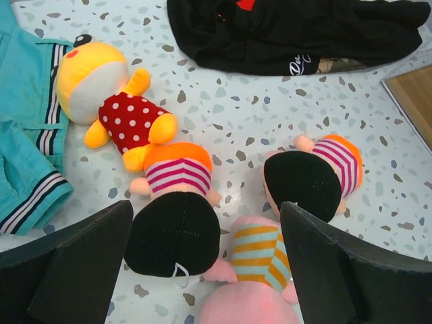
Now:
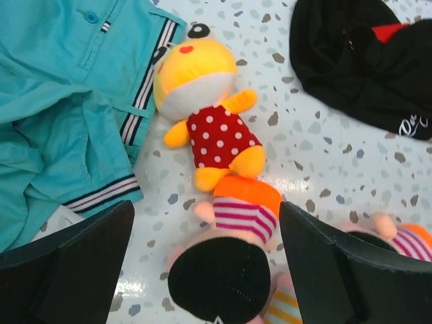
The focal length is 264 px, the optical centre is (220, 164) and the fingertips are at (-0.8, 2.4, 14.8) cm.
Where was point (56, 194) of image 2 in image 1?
out of view
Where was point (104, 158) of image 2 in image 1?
[23, 166]
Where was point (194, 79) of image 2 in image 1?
[87, 74]
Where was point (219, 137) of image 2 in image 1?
[130, 117]
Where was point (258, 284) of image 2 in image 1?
[202, 219]
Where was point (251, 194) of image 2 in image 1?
[173, 153]
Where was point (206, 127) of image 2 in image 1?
[115, 114]
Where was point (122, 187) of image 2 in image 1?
[48, 184]
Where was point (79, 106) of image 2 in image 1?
out of view
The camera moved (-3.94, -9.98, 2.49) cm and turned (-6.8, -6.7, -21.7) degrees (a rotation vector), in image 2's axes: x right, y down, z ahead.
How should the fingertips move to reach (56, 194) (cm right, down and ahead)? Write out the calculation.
Same point in image 1: out of view, so can't triangulate
Depth ≈ 29.6 cm
Right of the camera ≈ -18.6 cm
Down from the camera ≈ 3.4 cm
From the fingertips = (right, down, depth) - fingertips = (-18.6, 3.4, 29.6) - (-0.8, 2.4, 14.8) = (-17.8, 1.0, 14.8) cm
Would closing now pinch that exact spot? no
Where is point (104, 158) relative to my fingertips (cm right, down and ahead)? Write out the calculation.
Same point in image 1: (23, 166)
Lens distortion: small
With the camera's turn undone = (23, 166) rotated by (6.8, 6.7, 21.7) degrees = (81, 72)
Disparity in y = 72 - 158 = -86 px
Pixels from centre = 72 - 164 = -92 px
Depth = (focal length * move down - pixels from centre * move ahead) / disparity = (264 * (-9.98) - (-92) * 2.49) / (-86) = (-2634.72 - (-229.08)) / (-86) = -2405.64 / (-86) = 28.0 cm
Right of the camera = (x - centre x) * depth / focal length = (104 - 220) * 28.0 / 264 = -12.3 cm
Down from the camera = (y - centre y) * depth / focal length = (158 - 164) * 28.0 / 264 = -0.6 cm
From the fingertips = (right, down, depth) - fingertips = (-12.3, -0.6, 28.0) - (-0.8, 2.4, 14.8) = (-11.5, -3.0, 13.2) cm
Would closing now pinch that exact spot? no
